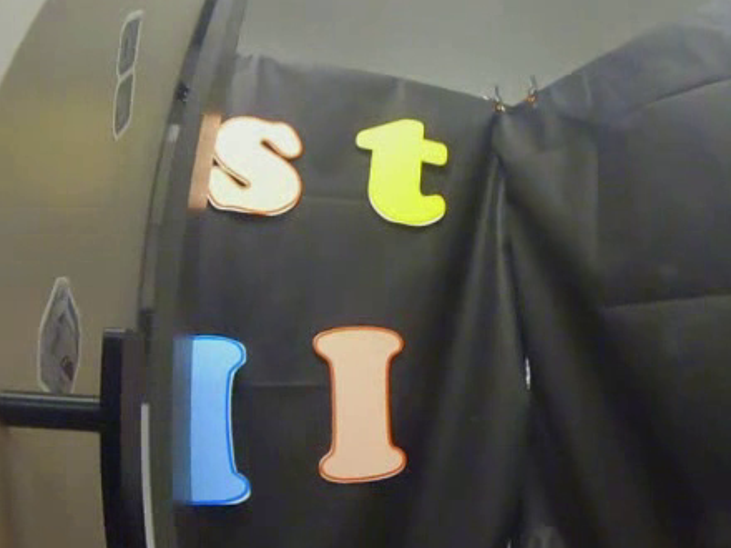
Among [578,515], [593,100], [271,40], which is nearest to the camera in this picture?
[578,515]

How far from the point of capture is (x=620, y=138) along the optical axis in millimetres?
841

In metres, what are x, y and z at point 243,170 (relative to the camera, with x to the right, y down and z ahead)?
(-0.239, -0.238, 1.016)

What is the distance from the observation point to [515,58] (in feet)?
4.402

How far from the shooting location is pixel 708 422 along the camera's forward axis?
0.547m

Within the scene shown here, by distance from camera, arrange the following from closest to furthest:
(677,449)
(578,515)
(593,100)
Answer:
(677,449)
(578,515)
(593,100)

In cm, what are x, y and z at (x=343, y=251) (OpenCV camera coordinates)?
(-4.4, -5.1, 104.5)

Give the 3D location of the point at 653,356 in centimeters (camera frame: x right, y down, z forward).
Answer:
(40.8, 11.8, 66.6)

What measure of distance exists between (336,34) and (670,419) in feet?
3.932

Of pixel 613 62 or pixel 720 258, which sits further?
pixel 613 62

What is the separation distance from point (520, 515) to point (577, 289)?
1.707 ft

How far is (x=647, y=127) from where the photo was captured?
0.783 meters

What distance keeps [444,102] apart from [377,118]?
0.659 ft

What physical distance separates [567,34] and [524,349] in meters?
0.985

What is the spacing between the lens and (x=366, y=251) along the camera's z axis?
106.3cm

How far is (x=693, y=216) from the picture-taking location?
654mm

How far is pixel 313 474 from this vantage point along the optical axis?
0.890 meters

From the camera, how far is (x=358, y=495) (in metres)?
0.903

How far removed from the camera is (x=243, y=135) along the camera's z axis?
1.037 meters

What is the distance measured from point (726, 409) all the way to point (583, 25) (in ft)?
3.985

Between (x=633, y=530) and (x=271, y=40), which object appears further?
(x=271, y=40)

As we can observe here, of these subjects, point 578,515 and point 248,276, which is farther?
point 248,276

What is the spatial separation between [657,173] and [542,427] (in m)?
0.569
